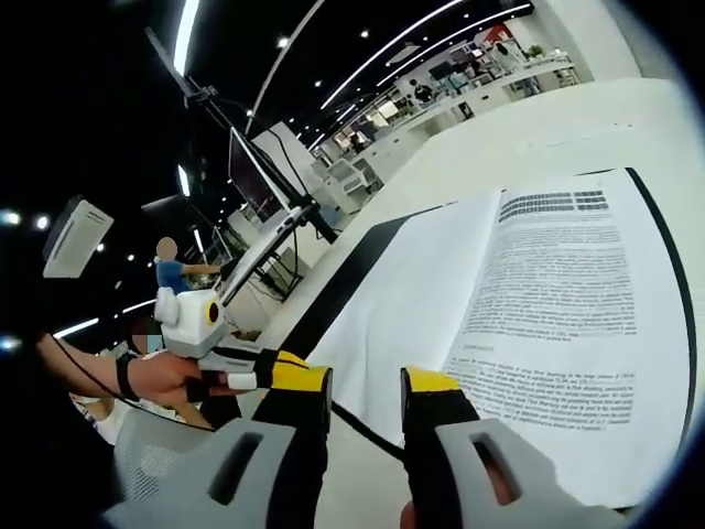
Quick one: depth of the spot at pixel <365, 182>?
The depth is 300 cm.
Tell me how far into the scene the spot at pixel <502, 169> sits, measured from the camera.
It's about 30 cm away.
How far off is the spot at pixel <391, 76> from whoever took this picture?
425 cm.
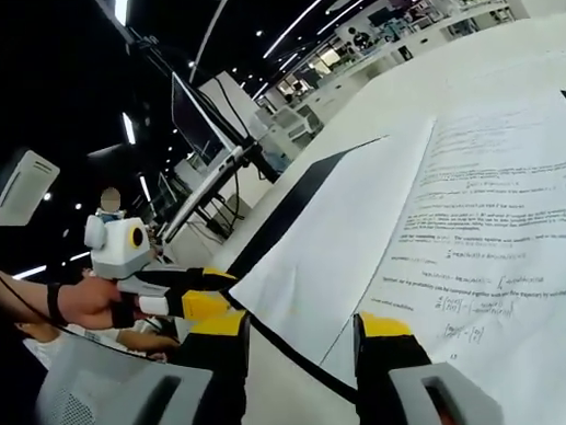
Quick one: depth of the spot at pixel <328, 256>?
The depth is 21 cm.
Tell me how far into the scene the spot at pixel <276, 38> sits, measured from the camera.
It's about 437 cm away.
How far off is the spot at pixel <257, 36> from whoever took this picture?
394 cm.
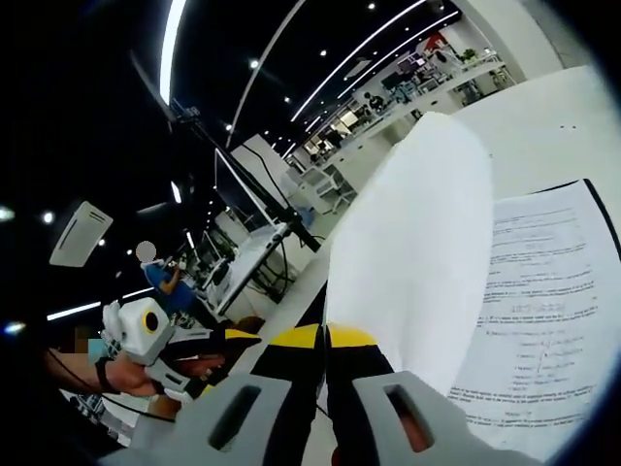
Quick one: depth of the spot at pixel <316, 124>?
The depth is 504 cm.
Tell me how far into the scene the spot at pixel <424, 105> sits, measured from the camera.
It's about 161 cm away.
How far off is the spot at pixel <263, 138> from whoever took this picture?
494 cm.
